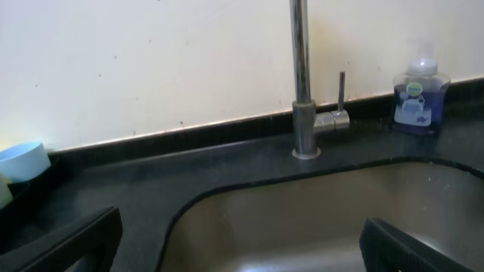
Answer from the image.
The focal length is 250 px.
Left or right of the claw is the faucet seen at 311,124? Right
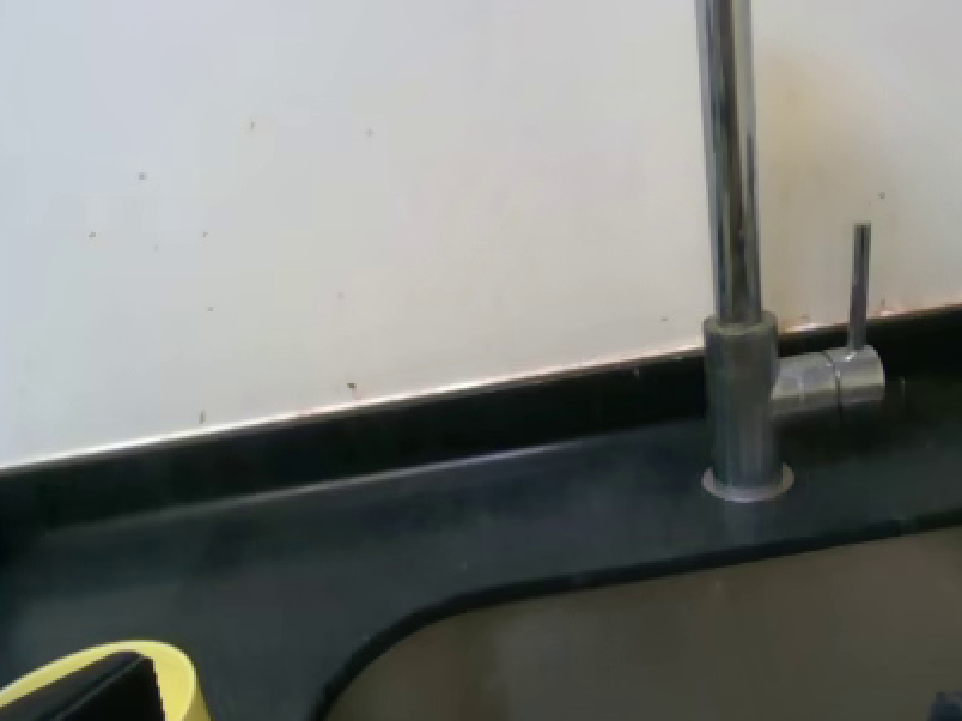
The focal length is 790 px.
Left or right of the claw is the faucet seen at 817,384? Right
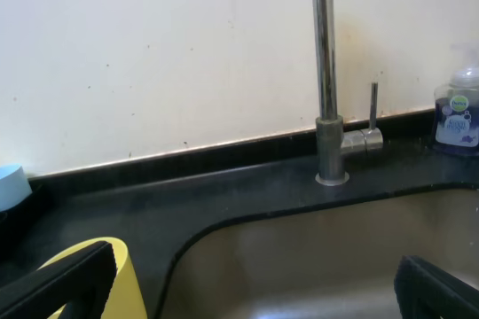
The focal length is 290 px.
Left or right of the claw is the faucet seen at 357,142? Right
